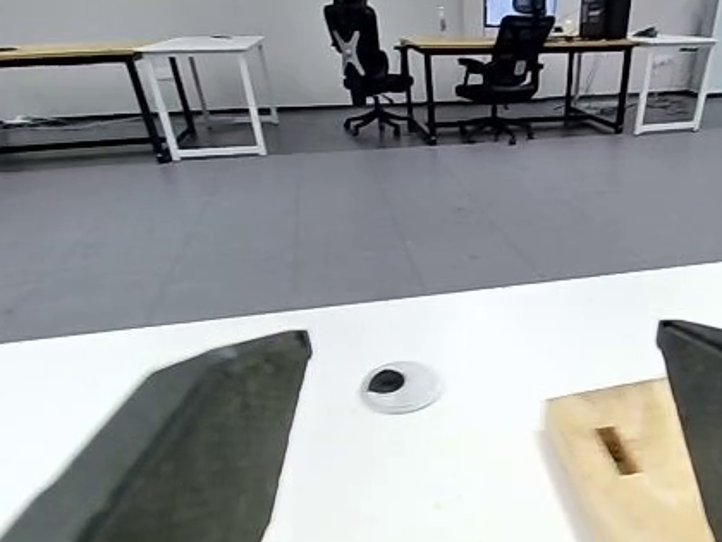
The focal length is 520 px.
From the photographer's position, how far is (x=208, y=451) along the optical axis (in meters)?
0.069

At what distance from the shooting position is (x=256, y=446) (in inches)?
3.23

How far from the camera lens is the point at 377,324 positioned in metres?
0.481

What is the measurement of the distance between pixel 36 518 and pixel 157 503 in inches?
0.40

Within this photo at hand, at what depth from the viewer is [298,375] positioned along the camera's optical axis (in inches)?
3.91

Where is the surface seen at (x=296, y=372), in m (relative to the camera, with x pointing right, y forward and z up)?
(-0.012, 0.098, -0.019)

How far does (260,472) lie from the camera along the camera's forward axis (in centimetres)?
8.3

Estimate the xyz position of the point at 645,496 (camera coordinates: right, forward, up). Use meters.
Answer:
(0.142, 0.234, -0.113)

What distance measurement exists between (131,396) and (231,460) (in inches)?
0.59

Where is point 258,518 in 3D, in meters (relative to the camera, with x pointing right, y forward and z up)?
(-0.016, 0.082, -0.039)

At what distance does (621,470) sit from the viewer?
10.20 inches

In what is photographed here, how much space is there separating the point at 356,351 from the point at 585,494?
23.6cm

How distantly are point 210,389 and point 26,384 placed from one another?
1.480 feet

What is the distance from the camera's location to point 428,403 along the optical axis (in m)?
0.378

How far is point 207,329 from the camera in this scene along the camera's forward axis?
19.65 inches

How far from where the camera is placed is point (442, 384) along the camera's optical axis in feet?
1.304
